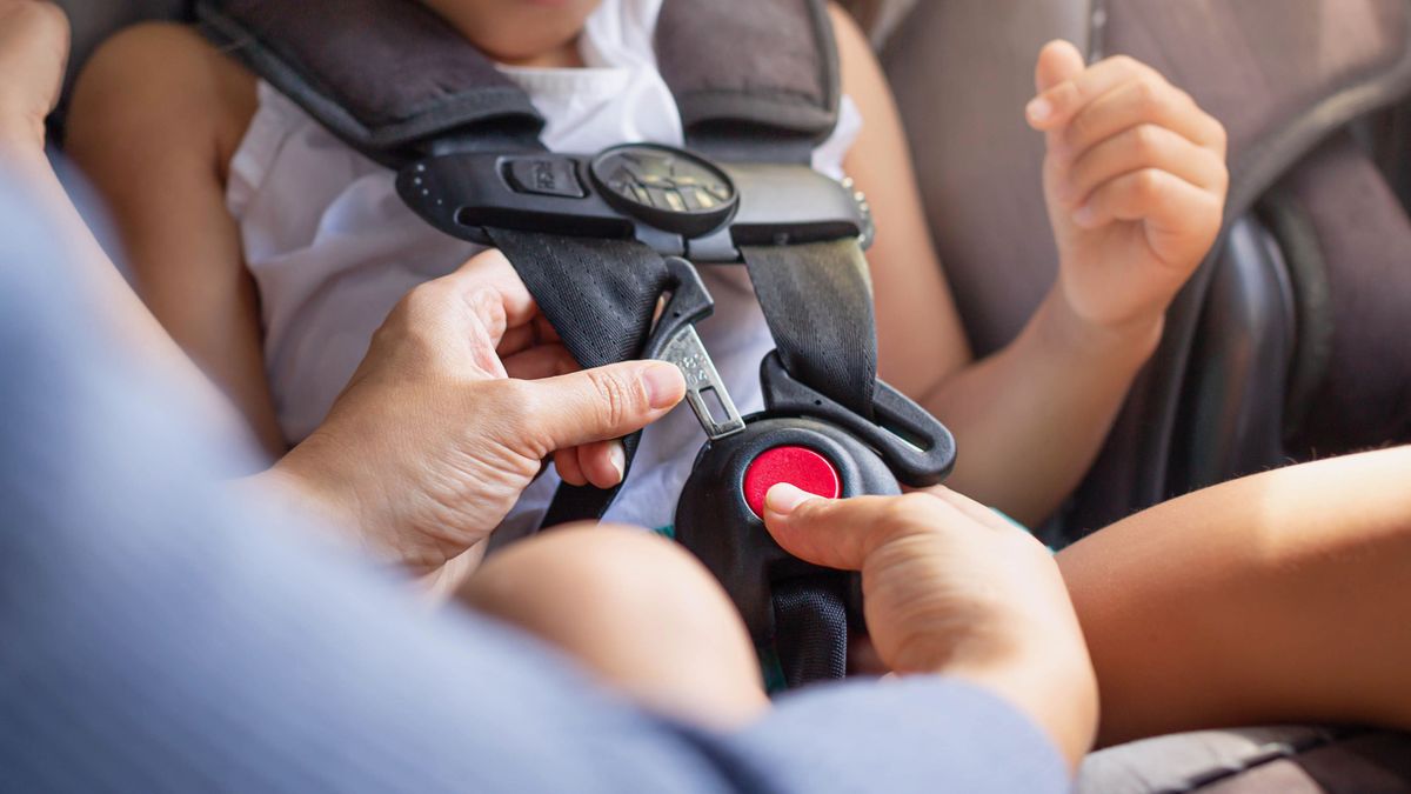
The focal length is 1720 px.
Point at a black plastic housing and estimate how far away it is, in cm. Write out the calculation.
Position in the image: (747, 532)
Edges: (715, 576), (828, 424)
Size in the image = sqrt((828 - 715)^2 + (576 - 424)^2) = 189 px
Physical size ≈ 5.8 cm
Distance = focal length * physical size / size in the image = 1720 * 5.8 / 189 = 52.8 cm
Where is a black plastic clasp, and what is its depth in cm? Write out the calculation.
Position in the image: (634, 199)
Edges: (396, 187), (867, 212)
Size in the image = sqrt((867 - 396)^2 + (212 - 187)^2) = 472 px
Physical size ≈ 16.1 cm
Distance = focal length * physical size / size in the image = 1720 * 16.1 / 472 = 58.7 cm
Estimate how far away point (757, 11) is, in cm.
67.3
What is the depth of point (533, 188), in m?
0.578
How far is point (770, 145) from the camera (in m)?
0.645
